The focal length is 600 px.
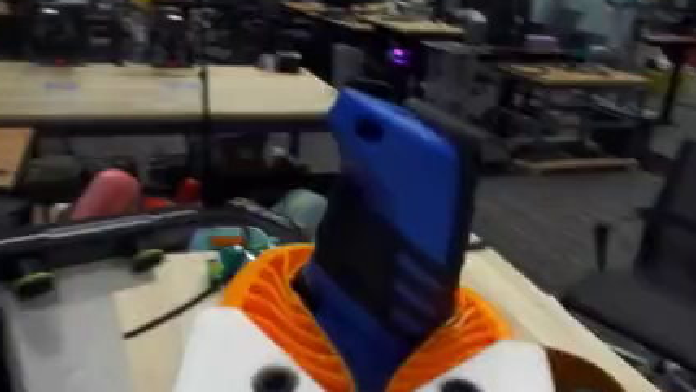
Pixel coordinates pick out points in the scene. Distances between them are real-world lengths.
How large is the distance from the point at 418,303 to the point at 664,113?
17.513ft

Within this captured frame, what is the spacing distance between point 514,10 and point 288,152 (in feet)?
7.83

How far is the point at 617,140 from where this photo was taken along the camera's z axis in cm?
438.1

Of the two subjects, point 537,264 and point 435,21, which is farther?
point 435,21

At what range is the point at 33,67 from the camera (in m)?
2.53

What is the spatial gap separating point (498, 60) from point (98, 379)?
414.5 centimetres

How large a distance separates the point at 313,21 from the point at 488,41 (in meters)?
1.49

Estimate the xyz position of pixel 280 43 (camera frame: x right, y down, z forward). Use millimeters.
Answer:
(-510, -1153, 4547)

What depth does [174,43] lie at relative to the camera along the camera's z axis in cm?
308.0

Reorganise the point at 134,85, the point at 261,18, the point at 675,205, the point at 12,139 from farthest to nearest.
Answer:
the point at 261,18 > the point at 134,85 > the point at 675,205 > the point at 12,139

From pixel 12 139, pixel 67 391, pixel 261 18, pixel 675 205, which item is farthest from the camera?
pixel 261 18

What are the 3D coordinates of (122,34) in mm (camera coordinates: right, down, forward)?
(-1260, -900, 3369)

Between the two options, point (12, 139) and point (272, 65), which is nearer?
point (12, 139)

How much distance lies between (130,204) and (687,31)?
5.14m

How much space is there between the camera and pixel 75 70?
2.54m

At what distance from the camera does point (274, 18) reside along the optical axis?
4679 mm

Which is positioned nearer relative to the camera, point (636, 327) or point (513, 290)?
point (513, 290)

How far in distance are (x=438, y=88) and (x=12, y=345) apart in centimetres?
409.7

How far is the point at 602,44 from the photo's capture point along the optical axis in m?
4.40

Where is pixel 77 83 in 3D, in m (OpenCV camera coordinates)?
(-1.065, -0.441, 2.359)

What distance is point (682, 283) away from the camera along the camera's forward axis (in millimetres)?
1959

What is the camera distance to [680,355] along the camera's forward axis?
5.289ft

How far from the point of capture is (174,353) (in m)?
0.72
